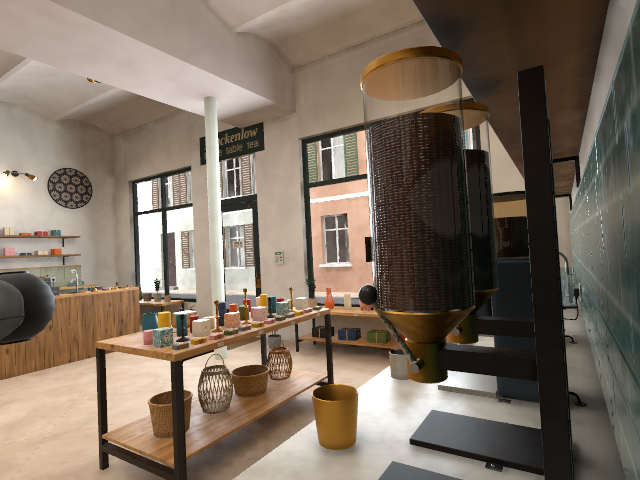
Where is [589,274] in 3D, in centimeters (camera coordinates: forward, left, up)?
(118.9, -84.3, -10.8)

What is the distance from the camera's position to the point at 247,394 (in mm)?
2907

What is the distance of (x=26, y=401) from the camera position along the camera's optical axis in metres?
3.68

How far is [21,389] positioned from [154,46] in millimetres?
3842

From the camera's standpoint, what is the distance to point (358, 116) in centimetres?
510.2

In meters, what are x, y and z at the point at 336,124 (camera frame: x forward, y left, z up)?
(5.285, -0.229, 1.605)

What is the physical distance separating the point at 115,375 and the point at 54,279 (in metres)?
3.89

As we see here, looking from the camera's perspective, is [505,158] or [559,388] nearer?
[559,388]

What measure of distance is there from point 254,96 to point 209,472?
4.29 metres

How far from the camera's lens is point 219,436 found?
2295 mm

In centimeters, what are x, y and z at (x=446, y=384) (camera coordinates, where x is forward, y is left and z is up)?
(105.7, -35.2, -40.2)

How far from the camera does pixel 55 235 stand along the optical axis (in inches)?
278.61

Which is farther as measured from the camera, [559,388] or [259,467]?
[259,467]

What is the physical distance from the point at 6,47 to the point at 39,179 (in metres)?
4.15

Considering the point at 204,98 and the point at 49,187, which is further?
the point at 49,187

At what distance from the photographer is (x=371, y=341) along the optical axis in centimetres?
459.1

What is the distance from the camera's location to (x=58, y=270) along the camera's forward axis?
7.24 m

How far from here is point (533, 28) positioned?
0.57 metres

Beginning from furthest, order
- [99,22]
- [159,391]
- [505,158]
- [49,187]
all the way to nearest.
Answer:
[49,187] > [505,158] > [159,391] > [99,22]

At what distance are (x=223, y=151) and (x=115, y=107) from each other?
8.333ft

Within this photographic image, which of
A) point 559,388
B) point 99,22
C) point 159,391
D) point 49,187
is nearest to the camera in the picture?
point 559,388

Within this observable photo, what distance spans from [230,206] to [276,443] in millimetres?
4541

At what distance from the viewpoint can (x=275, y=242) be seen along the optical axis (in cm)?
586.7
